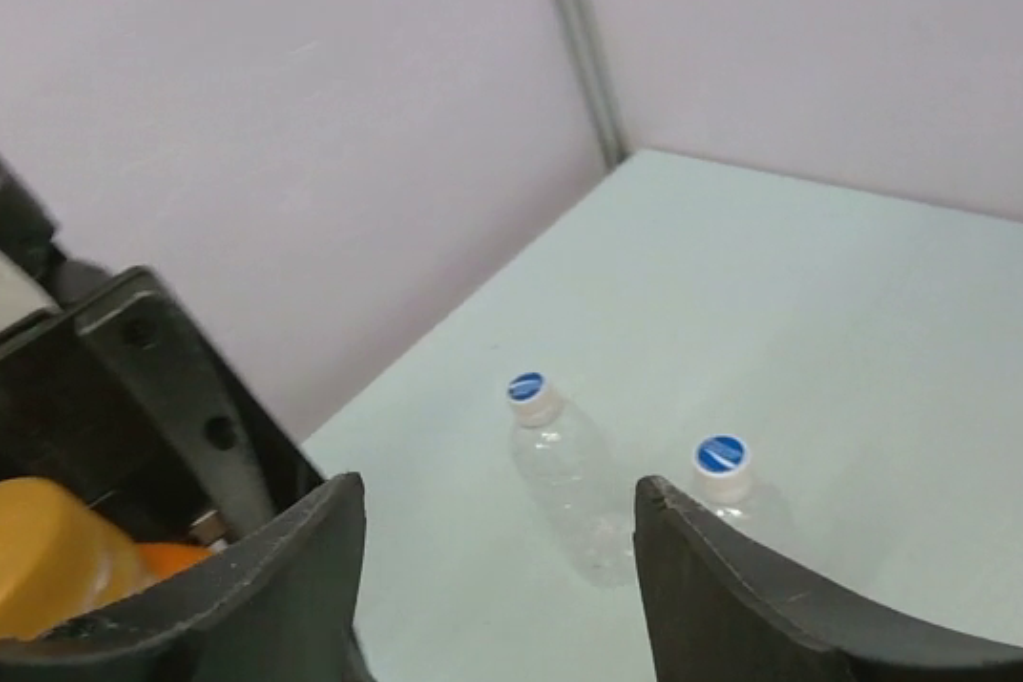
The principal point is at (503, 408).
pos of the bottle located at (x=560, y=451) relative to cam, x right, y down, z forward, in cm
3.8, 2.9, 49.1

